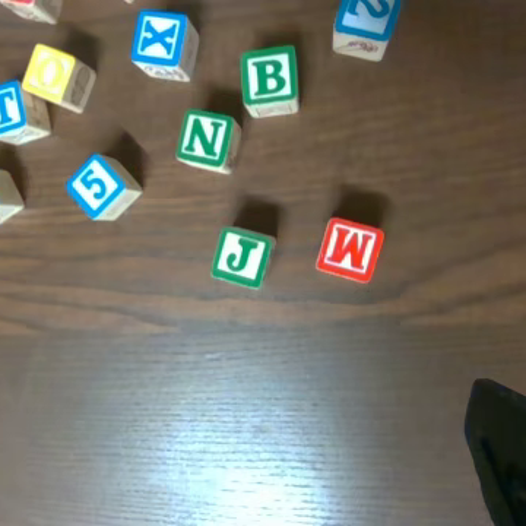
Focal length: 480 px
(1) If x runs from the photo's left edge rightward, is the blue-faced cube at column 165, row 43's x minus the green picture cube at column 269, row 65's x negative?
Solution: Yes
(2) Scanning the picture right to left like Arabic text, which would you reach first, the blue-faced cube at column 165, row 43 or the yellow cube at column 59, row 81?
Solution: The blue-faced cube
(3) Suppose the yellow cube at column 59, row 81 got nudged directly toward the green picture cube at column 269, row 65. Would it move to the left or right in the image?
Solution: Right
